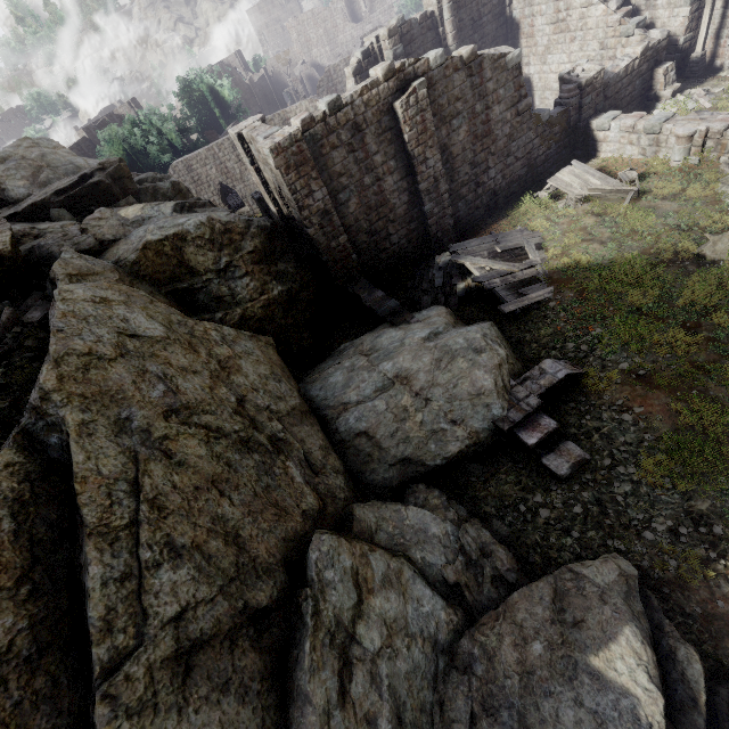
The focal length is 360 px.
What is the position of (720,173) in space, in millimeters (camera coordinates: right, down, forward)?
(13390, -7177, 13711)

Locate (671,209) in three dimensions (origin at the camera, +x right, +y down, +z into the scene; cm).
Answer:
(1138, -576, 1351)

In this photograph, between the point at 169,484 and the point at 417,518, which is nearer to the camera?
the point at 169,484

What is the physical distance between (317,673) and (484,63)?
63.4ft

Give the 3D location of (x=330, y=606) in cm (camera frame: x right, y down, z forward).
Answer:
(-54, 387, 582)

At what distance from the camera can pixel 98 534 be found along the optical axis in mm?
5148

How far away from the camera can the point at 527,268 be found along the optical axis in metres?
13.8

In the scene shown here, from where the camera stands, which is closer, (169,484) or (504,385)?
(169,484)

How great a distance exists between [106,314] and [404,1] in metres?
80.2

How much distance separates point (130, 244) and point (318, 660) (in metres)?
12.5

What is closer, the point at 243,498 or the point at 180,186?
the point at 243,498

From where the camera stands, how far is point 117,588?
4805 millimetres

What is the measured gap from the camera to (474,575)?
281 inches

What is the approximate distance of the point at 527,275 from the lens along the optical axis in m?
13.6

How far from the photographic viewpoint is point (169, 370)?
316 inches

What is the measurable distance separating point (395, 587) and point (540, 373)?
6.49 meters

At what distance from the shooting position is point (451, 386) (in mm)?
9867

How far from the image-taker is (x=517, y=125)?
1647cm

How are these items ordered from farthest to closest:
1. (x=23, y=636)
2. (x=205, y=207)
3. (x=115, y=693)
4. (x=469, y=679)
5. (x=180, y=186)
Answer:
(x=180, y=186), (x=205, y=207), (x=469, y=679), (x=23, y=636), (x=115, y=693)

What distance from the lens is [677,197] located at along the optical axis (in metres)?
13.8

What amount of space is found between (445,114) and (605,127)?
8385 millimetres

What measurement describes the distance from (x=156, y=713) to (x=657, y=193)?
20.3 meters

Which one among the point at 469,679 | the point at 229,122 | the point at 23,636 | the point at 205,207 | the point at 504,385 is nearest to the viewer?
the point at 23,636
